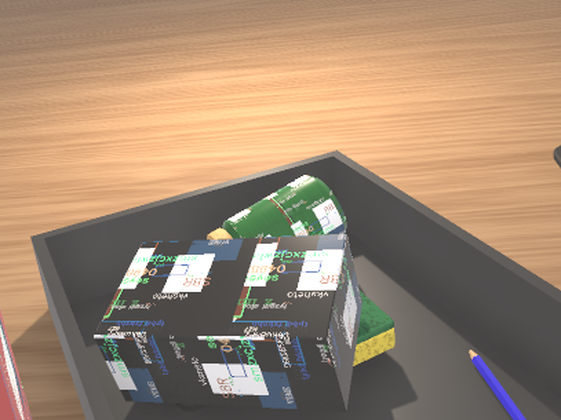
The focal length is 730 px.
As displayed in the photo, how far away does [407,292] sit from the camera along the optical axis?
0.625m

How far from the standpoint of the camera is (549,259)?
659 mm

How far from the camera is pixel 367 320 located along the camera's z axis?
54.2 centimetres

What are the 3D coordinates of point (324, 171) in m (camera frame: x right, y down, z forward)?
(0.042, -0.038, 0.708)

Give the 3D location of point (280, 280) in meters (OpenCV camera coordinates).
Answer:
(-0.001, 0.046, 0.483)

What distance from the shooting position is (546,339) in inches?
19.78

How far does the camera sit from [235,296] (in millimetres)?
480

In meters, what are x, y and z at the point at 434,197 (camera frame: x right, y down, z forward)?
(0.158, -0.014, 0.775)

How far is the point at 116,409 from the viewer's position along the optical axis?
0.522 m

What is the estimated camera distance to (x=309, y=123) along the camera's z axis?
3.249 feet

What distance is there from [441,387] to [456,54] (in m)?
0.794

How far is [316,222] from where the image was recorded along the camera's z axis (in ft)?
2.024

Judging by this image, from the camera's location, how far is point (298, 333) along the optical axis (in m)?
0.442
